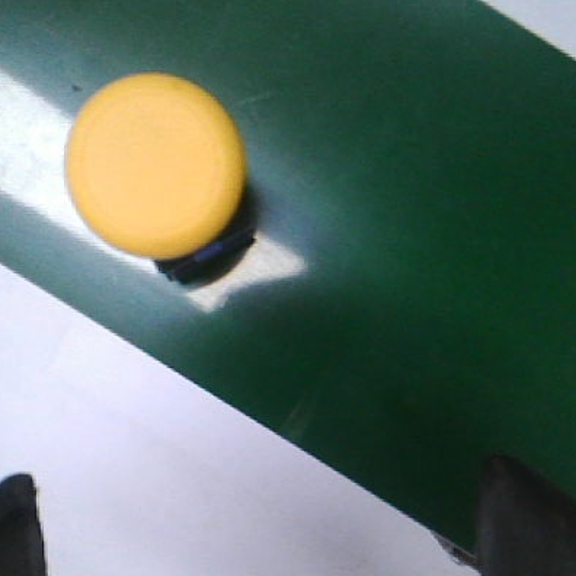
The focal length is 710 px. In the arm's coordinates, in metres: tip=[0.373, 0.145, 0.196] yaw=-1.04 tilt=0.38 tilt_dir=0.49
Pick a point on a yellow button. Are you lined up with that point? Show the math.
Yellow button: at (156, 150)
Spot straight below the gripper: (263, 434)
Error right in the image ≈ -0.022 m
Error up in the image ≈ 0.070 m
Image right, in the arm's axes = (cos(yaw), sin(yaw)) = (cos(-1.04), sin(-1.04)) = (0.506, -0.862)
Image up, in the arm's axes = (-sin(yaw), cos(yaw)) = (0.862, 0.506)
Move = error right · image right + error up · image up = -0.022 · (0.506, -0.862) + 0.070 · (0.862, 0.506) = (0.049, 0.054) m
Goal = tip + move = (0.373, 0.145) + (0.049, 0.054) = (0.422, 0.199) m
Distance to move = √(0.049² + 0.054²) = 0.073 m
Lined up (within 0.02 m)? 0.073 ≥ 0.02, so no
